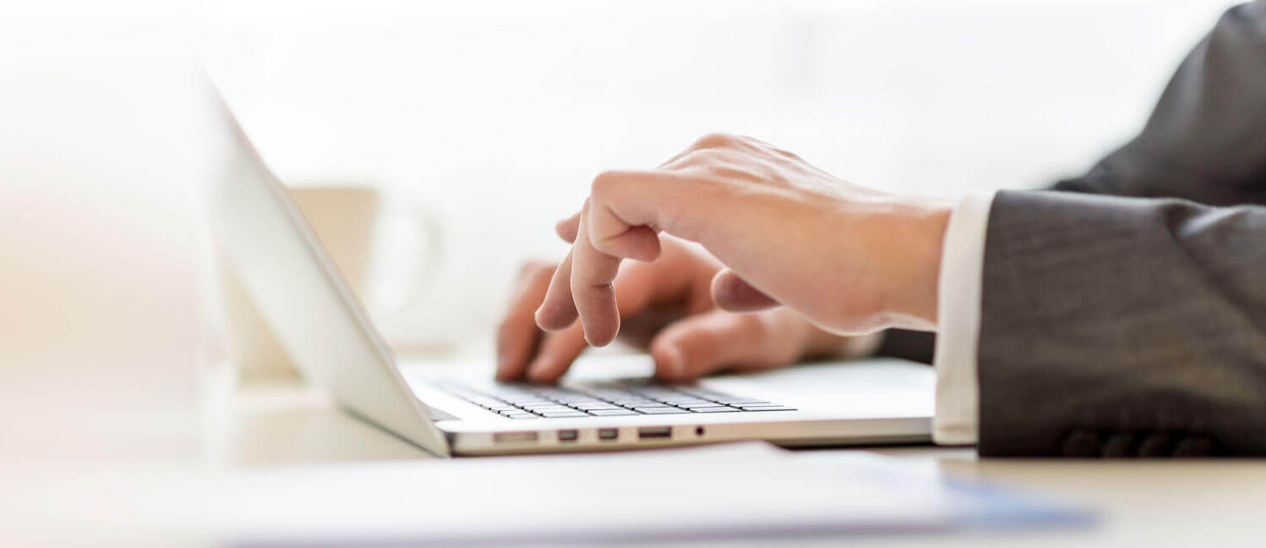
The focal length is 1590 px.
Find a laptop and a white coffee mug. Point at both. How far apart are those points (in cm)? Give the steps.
Laptop: at (526, 408), depth ≈ 66.1 cm
White coffee mug: at (358, 254), depth ≈ 102.2 cm
Difference across the image ≈ 14.9 cm
Depth difference = 102.2 − 66.1 = 36.1 cm
Distance = √(difference across the image² + depth difference²) = √(14.9² + 36.1²) = 39.1 cm
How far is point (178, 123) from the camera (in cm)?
41.4
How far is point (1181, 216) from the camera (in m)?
0.57
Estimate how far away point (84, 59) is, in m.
0.40
